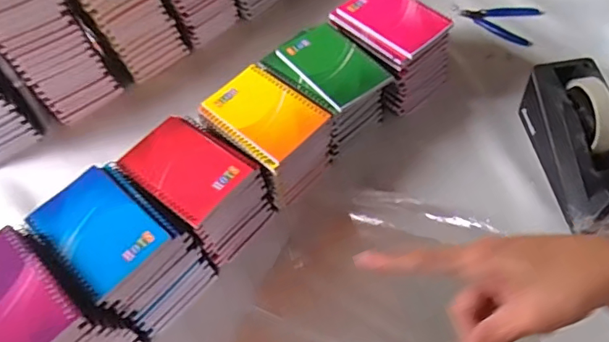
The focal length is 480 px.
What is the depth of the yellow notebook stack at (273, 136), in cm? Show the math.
Edge pixels: (231, 79), (317, 177)
True size ≈ 16.0 cm
Size in pixels = √((317 - 231)² + (177 - 79)²) = 130 px
Distance = focal length × true size / size in pixels = 480 × 16.0 / 130 = 59.1 cm
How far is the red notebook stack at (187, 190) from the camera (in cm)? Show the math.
Edge pixels: (152, 131), (255, 233)
True size ≈ 16.9 cm
Size in pixels = √((255 - 152)² + (233 - 131)²) = 145 px
Distance = focal length × true size / size in pixels = 480 × 16.9 / 145 = 55.9 cm
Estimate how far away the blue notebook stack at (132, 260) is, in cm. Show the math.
Edge pixels: (67, 185), (181, 313)
True size ≈ 18.0 cm
Size in pixels = √((181 - 67)² + (313 - 185)²) = 171 px
Distance = focal length × true size / size in pixels = 480 × 18.0 / 171 = 50.5 cm
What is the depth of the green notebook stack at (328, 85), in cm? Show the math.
Edge pixels: (302, 30), (376, 123)
True size ≈ 15.6 cm
Size in pixels = √((376 - 302)² + (123 - 30)²) = 119 px
Distance = focal length × true size / size in pixels = 480 × 15.6 / 119 = 62.9 cm
